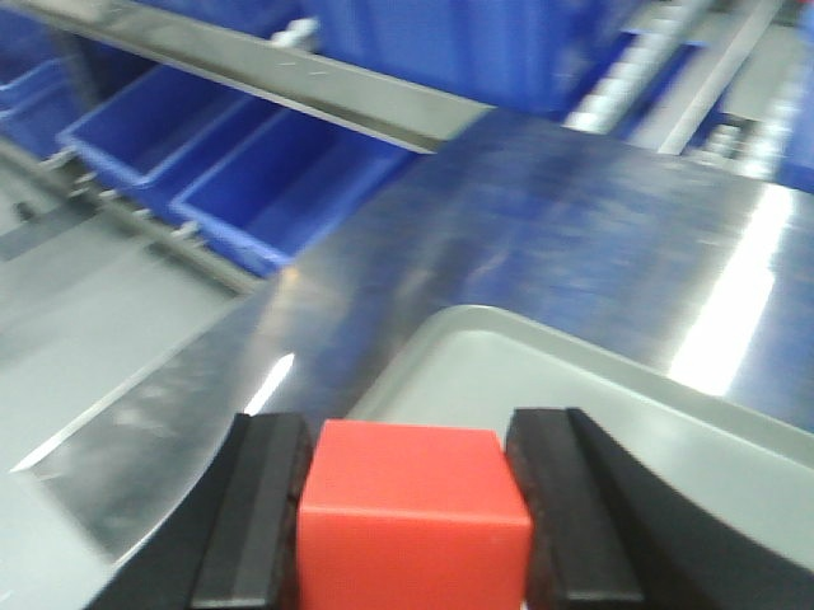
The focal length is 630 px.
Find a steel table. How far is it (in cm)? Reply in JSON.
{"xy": [560, 216], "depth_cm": 49.9}
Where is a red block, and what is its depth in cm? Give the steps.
Pixel: (410, 515)
Opposite edges: (298, 514), (528, 514)
Apparent span = 528 - 298 = 230 px
True span ≈ 3.3 cm
Depth = focal length × true span / apparent span = 630 × 3.3 / 230 = 9.0 cm
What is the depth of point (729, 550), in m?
0.071
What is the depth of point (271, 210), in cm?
137.5
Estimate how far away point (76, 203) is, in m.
1.797
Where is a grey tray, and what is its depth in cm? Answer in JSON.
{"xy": [611, 395], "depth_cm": 36.8}
